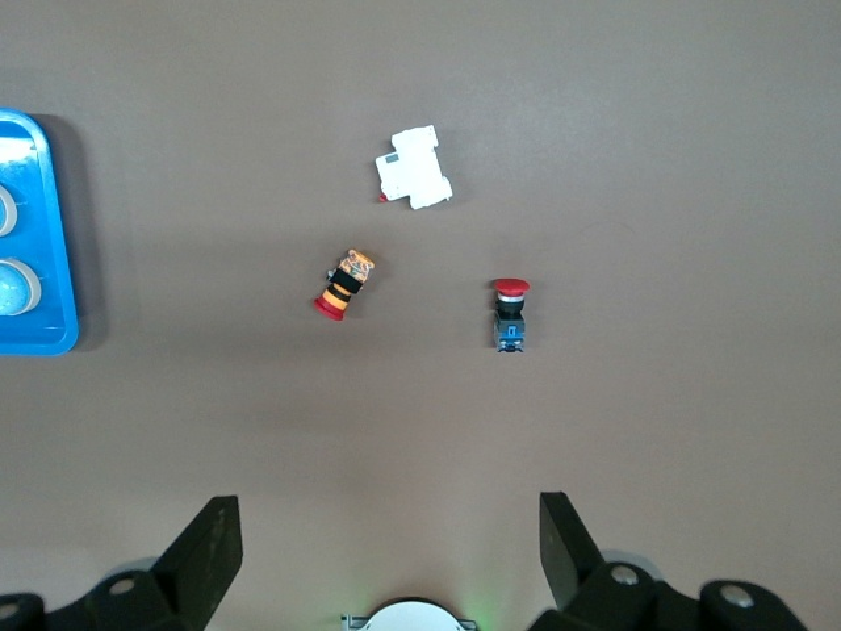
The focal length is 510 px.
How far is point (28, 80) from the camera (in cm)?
52.6
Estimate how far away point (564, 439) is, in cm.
63.7
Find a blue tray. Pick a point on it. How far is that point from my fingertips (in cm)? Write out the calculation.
Where the fingertips would meet: pixel (389, 502), depth ≈ 16.4 cm
Blue tray: pixel (45, 329), depth ≈ 59.4 cm
Forward = object depth - fingertip depth = 59.4 - 16.4 = 43.0 cm
Right of the fingertips ≈ -43.5 cm
Down from the fingertips ≈ -4.6 cm
Total distance = √(forward² + right² + down²) = √(43.0² + (-43.5)² + (-4.6)²) = 61.3 cm
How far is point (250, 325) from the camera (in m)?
0.598
